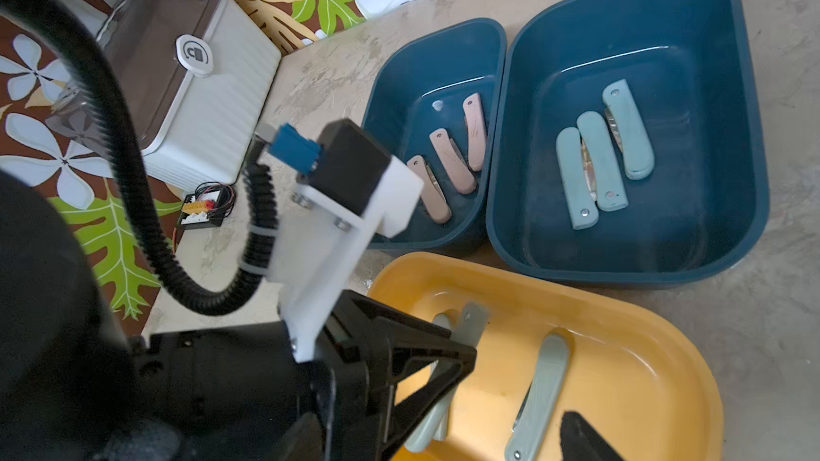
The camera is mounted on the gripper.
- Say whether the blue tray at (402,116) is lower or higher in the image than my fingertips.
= higher
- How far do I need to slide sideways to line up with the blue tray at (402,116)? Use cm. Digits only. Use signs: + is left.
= 4.8
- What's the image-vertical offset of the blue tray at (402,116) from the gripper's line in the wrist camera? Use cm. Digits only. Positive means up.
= 4.8
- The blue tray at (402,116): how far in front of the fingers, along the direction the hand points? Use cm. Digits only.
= 38.6
